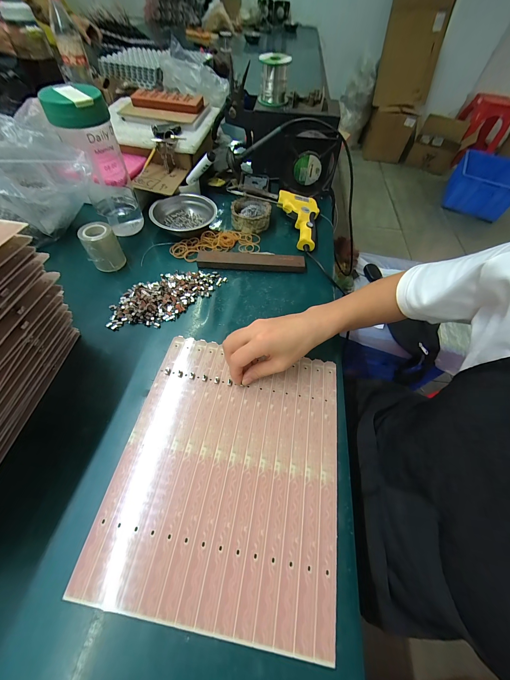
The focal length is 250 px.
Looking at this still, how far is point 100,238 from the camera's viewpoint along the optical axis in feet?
1.32

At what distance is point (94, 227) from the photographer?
0.41 m

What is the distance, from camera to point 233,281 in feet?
1.47

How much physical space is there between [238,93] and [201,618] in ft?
2.85

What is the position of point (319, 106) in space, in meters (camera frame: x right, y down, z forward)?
(0.139, -0.502, 0.532)

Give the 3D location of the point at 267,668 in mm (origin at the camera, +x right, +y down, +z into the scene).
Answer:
(10, 271, 204)

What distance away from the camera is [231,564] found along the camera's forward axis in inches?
9.23

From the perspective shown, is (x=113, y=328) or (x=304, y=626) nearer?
(x=304, y=626)

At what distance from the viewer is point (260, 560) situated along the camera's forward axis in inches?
9.33

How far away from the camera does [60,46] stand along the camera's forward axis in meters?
0.69

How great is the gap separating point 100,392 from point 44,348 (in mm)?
82

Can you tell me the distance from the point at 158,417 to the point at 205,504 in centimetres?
11.1

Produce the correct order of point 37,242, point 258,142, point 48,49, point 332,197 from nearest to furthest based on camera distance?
1. point 37,242
2. point 258,142
3. point 332,197
4. point 48,49

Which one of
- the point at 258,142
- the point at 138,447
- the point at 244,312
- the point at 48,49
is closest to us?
the point at 138,447

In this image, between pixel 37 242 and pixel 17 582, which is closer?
pixel 17 582

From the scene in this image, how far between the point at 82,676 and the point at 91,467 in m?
0.16

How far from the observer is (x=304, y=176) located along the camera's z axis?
572 millimetres

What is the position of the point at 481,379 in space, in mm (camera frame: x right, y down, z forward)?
(203, 35, 222)

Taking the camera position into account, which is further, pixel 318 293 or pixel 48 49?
pixel 48 49

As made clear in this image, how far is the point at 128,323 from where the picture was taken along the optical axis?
0.38 meters

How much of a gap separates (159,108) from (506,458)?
2.845ft

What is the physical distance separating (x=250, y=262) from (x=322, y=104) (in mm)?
401

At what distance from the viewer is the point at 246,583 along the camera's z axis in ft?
0.75
